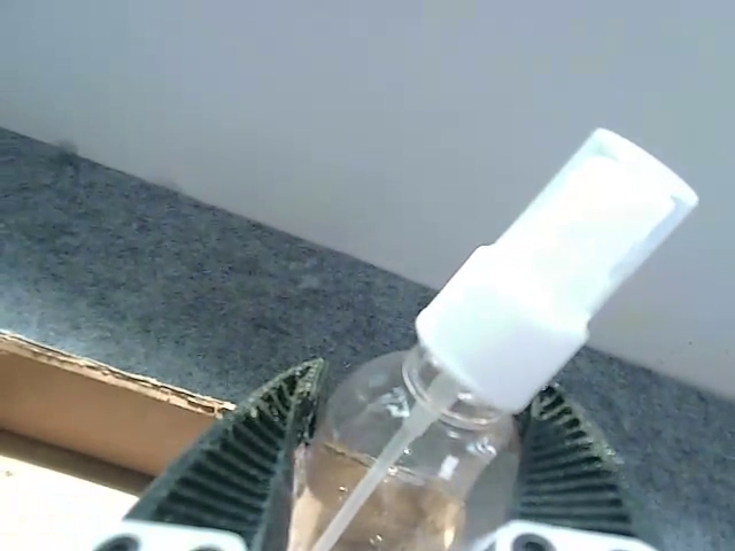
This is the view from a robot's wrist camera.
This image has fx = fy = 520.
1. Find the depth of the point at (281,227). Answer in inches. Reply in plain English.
The point at (281,227) sits 11.2 inches from the camera.
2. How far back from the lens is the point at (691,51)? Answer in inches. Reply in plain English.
The scene depth at the point at (691,51) is 7.5 inches.
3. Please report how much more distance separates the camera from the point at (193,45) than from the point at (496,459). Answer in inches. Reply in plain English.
Relative to the camera, the point at (193,45) is deeper than the point at (496,459) by 5.7 inches.
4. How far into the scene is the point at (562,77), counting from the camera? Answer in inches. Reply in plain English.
The point at (562,77) has a depth from the camera of 8.2 inches.
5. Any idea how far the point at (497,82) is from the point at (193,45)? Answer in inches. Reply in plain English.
A string stretched from the point at (497,82) to the point at (193,45) would measure 5.5 inches.
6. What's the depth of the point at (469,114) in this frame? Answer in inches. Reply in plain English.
The scene depth at the point at (469,114) is 8.9 inches.
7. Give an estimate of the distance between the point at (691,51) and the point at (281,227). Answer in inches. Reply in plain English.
Going straight from the point at (691,51) to the point at (281,227) covers 7.9 inches.
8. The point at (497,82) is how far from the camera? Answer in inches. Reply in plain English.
The camera is separated from the point at (497,82) by 8.5 inches.
